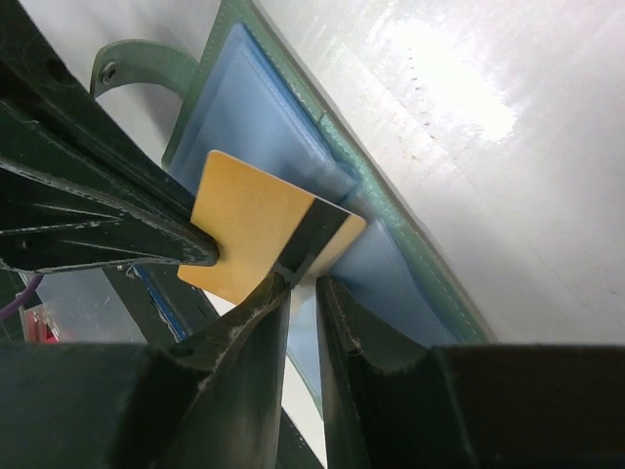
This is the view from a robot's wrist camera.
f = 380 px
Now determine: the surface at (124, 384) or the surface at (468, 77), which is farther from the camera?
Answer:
surface at (468, 77)
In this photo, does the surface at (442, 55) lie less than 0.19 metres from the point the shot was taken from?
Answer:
Yep
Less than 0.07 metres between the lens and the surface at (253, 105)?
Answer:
Nope
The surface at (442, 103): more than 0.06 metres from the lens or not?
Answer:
Yep
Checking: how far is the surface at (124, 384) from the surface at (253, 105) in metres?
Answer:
0.128
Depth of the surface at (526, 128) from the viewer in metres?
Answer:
0.091
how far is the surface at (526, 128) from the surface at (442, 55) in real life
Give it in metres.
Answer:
0.028
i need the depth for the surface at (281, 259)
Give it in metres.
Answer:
0.142
